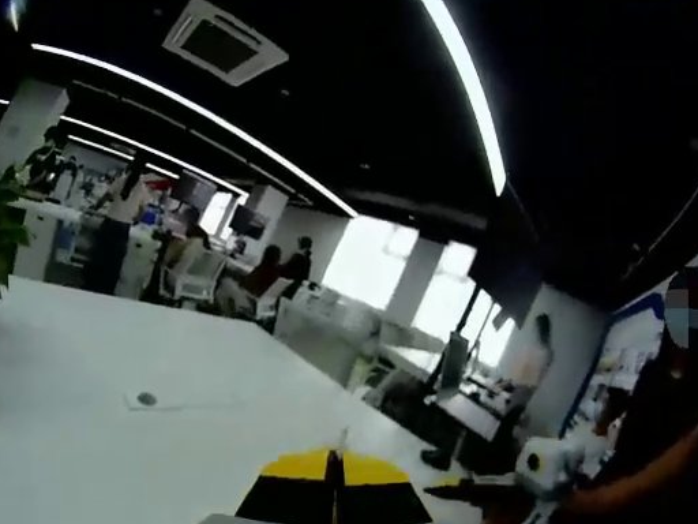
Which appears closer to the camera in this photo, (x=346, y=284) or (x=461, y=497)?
(x=461, y=497)

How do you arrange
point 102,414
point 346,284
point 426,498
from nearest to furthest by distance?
point 102,414
point 426,498
point 346,284

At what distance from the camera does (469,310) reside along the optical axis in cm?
102.5

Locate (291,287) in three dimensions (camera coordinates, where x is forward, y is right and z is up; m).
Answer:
(3.537, -0.718, -0.307)

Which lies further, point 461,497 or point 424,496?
point 424,496

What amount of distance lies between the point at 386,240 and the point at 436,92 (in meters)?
3.652

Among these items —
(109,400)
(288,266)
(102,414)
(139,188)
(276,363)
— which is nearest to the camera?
(102,414)

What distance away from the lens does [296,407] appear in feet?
2.164

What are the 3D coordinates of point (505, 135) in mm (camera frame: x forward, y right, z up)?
(2216, 1423, 1232)

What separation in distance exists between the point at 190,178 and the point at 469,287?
446.2 cm

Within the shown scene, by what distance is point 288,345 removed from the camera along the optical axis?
1208 millimetres

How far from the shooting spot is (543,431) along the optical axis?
292.0 centimetres

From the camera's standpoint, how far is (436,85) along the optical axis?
6.948 feet

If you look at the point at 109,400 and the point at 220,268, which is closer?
the point at 109,400

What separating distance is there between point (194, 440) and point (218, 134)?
516.0 centimetres

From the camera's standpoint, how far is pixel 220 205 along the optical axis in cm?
614.6

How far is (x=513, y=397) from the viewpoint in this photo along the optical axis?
1.885 meters

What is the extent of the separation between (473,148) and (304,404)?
3025 mm

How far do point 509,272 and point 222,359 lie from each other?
3.251 ft

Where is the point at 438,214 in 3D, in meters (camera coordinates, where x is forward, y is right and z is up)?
(4.446, 1.416, 0.785)

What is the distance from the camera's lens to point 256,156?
5.128 meters

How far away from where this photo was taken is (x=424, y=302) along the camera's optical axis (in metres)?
4.929

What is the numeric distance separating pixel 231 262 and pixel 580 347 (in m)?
5.200
